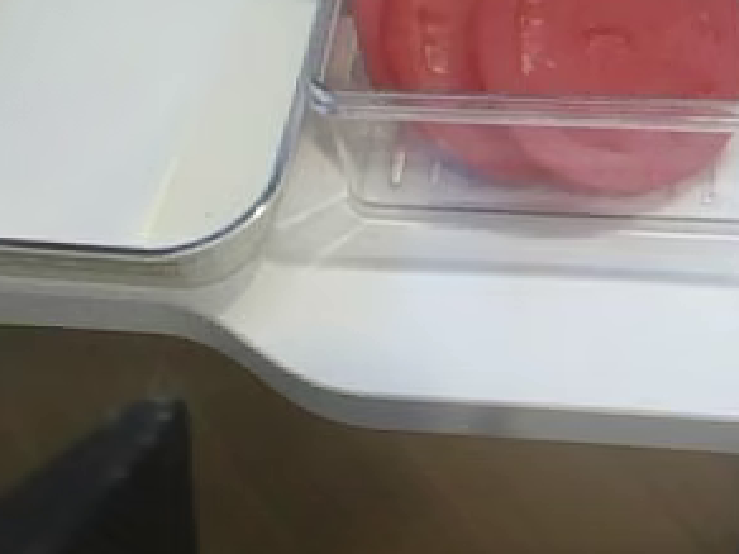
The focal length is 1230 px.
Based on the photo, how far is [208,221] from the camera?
0.342 meters

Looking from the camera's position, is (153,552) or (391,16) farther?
(391,16)

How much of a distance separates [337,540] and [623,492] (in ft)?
0.935

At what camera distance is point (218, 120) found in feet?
1.192

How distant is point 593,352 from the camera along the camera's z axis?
0.309 metres

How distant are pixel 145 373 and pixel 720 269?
3.552 ft

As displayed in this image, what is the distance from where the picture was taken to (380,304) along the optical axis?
324 millimetres

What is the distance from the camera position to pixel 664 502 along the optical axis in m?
1.205

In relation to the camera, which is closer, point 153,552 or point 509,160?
point 153,552

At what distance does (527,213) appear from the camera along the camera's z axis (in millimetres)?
333

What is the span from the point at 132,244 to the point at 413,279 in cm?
7.7

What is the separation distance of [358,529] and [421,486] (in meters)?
0.075

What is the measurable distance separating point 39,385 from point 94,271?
1077 mm

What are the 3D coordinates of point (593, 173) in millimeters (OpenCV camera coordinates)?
(58, -27, 315)

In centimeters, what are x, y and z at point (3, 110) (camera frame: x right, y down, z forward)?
(-10.7, -4.9, 37.3)

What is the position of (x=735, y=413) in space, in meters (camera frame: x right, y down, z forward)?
(0.089, 0.033, 0.295)

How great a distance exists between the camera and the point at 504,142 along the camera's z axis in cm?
30.9

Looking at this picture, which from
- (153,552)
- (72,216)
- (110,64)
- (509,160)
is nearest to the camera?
(153,552)

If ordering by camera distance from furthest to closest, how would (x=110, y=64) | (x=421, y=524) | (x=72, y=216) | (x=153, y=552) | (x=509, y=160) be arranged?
1. (x=421, y=524)
2. (x=110, y=64)
3. (x=72, y=216)
4. (x=509, y=160)
5. (x=153, y=552)

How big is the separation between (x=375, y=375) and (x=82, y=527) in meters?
0.219

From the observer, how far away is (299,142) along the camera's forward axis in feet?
1.159

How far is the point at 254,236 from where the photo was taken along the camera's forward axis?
1.052 feet
